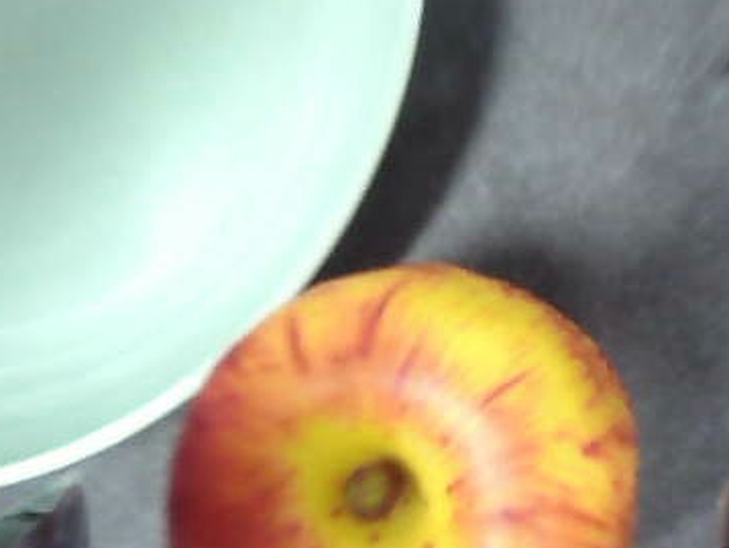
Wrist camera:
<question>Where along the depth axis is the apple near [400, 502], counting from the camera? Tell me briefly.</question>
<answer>12.2 centimeters, roughly.</answer>
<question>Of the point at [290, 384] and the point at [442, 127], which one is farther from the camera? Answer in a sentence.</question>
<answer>It's the point at [442, 127].</answer>
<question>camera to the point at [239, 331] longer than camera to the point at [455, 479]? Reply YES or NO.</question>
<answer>YES</answer>
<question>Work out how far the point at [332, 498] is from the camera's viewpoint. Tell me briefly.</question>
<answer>12.3 centimeters, roughly.</answer>
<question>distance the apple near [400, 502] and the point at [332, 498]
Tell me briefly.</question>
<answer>approx 0.9 centimeters</answer>
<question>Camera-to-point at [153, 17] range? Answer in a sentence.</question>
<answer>The camera is 19.9 centimeters from the point at [153, 17].</answer>
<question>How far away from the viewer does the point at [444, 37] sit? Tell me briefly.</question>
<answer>Depth: 18.9 centimeters.</answer>
